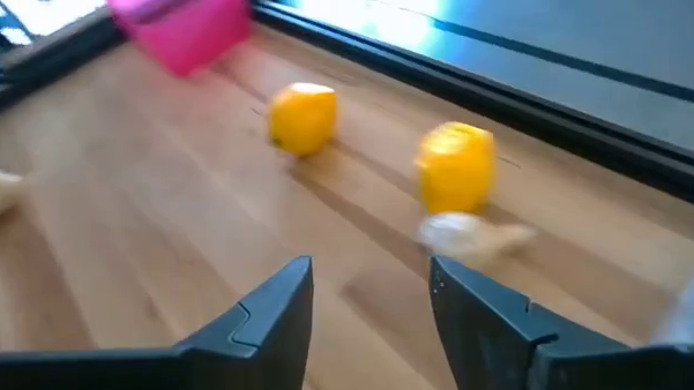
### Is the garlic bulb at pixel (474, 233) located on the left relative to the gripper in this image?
no

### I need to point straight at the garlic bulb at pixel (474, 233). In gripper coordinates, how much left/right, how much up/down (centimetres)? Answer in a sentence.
Shift 5.9cm to the right and 2.8cm down.

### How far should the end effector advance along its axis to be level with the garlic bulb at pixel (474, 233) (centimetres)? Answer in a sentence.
The garlic bulb at pixel (474, 233) is 8.9cm ahead.

